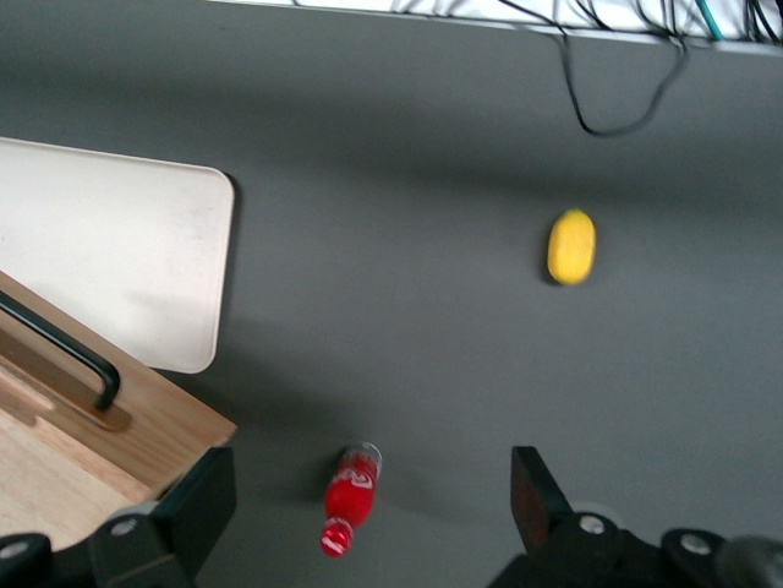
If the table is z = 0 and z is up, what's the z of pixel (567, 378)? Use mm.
0 millimeters.
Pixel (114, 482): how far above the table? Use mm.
321 millimeters.
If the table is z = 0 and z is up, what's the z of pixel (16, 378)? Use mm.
305 millimeters.
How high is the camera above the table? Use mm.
605 millimeters.
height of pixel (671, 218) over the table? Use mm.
0 millimeters.
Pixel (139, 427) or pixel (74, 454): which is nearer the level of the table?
Pixel (139, 427).
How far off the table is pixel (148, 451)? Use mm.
291 millimeters.
